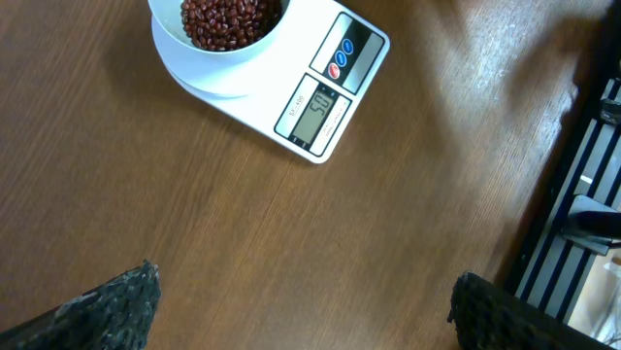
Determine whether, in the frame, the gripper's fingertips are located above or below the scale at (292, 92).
below

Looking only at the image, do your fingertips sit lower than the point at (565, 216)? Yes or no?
yes

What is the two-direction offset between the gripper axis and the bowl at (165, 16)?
left: 12 centimetres, up: 8 centimetres

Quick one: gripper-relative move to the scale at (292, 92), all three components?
left: 2 centimetres, up: 1 centimetre, forward: 25 centimetres

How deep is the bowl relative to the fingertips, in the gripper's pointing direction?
23 centimetres

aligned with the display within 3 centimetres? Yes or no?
yes

